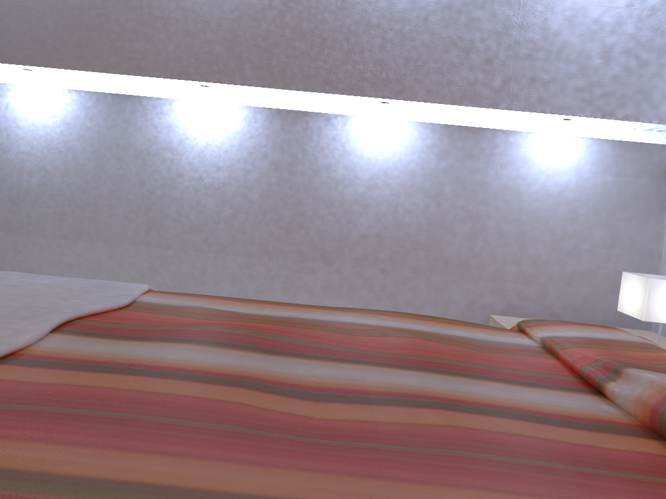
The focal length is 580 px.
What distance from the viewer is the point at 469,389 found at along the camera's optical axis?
1.17m

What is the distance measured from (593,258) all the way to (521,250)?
391 millimetres

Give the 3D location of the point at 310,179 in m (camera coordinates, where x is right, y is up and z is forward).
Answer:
(-0.12, 0.39, 3.17)

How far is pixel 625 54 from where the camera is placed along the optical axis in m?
2.85

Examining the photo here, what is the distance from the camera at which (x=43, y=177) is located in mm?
3214

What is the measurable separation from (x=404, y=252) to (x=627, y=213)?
122cm

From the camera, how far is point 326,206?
3.18m

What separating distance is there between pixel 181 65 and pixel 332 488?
104 inches

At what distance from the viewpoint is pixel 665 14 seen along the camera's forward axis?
2.83 meters

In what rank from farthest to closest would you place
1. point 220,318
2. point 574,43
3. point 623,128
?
point 623,128, point 574,43, point 220,318

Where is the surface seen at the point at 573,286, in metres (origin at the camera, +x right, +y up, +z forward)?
(1.32, -0.20, 3.17)

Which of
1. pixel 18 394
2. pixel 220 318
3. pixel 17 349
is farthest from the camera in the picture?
pixel 220 318

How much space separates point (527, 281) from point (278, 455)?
105 inches

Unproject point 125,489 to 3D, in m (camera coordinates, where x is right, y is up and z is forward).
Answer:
(-0.23, -0.27, 0.65)

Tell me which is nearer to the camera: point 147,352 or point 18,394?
point 18,394

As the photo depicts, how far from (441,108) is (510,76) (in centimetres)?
37

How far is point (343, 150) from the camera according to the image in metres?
3.15

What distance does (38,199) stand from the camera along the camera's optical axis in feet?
10.6

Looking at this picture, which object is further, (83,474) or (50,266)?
(50,266)

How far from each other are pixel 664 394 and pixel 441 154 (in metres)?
2.22

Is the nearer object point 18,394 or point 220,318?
point 18,394

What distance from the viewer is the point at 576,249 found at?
315 centimetres

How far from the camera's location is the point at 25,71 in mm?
3101
